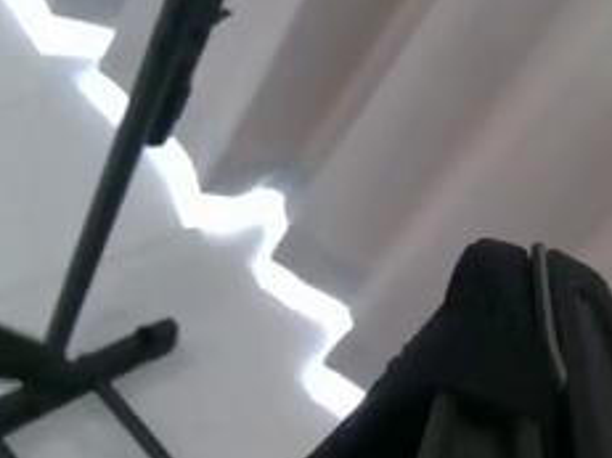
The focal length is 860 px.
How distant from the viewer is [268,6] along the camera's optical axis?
3.867ft

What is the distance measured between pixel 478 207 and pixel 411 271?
152 millimetres

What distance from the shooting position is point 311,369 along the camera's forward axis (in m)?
1.21

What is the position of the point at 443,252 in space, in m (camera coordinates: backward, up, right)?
(-1.102, -0.030, 0.180)

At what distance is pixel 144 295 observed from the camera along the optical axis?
47.01 inches

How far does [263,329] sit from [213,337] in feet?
0.24

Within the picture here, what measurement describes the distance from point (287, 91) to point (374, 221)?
0.22 metres

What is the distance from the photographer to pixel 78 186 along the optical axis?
126.5cm

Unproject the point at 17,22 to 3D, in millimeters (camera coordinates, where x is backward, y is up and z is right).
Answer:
(-1412, 308, -424)

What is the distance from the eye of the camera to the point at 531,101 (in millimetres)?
962

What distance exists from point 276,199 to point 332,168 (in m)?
0.15

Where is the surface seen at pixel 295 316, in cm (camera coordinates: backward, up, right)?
(-125.2, -12.6, -1.1)

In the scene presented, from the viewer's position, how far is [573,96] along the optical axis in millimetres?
923

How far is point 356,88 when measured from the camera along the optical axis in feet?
3.87

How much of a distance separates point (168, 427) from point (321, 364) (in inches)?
9.32

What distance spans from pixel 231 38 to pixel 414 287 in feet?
1.39

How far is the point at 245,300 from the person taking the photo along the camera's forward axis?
4.067 ft

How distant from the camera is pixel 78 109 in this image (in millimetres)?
1349
